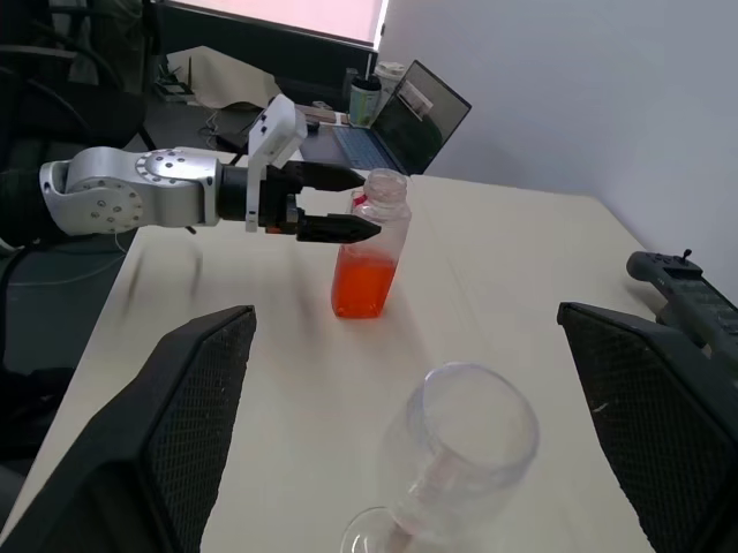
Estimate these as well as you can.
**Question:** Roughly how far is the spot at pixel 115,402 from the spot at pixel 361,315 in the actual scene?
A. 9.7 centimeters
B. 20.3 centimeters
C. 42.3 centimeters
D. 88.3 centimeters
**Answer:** C

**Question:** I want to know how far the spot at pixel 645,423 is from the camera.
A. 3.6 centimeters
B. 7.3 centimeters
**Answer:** B

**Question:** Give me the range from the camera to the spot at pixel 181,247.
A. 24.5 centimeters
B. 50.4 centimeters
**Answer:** B

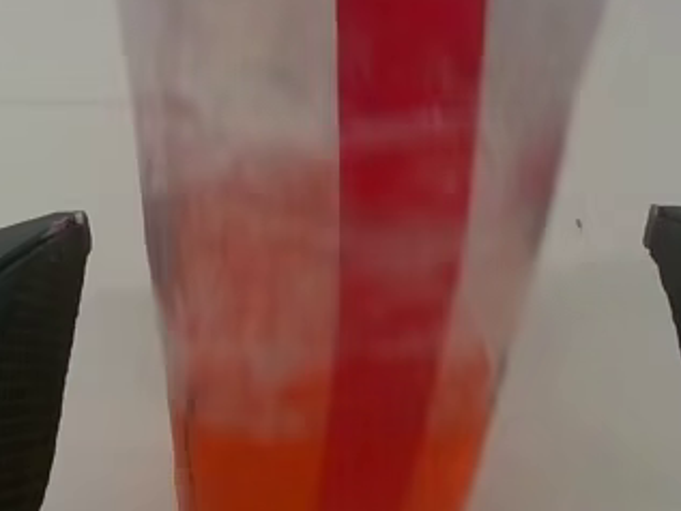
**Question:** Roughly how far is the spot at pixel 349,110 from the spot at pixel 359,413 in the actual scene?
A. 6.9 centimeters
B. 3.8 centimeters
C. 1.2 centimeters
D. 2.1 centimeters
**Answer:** B

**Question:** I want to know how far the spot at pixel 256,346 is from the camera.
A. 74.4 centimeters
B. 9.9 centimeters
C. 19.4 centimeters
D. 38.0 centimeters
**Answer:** B

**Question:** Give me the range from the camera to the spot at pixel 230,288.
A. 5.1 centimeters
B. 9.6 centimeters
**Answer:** B

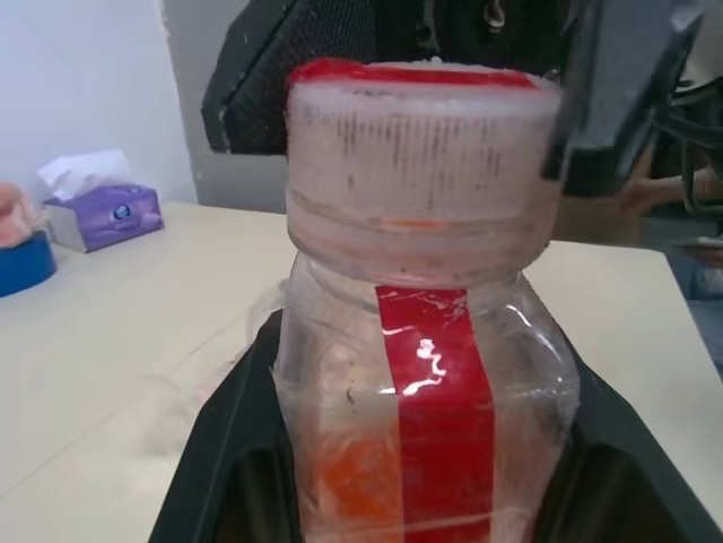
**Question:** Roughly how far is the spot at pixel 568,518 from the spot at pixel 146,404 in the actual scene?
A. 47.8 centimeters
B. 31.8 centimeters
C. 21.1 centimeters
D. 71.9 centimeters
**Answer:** B

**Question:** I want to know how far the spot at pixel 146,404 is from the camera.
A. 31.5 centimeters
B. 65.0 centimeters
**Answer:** A

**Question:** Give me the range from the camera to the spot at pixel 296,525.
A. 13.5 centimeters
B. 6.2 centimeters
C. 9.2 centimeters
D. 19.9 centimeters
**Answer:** B

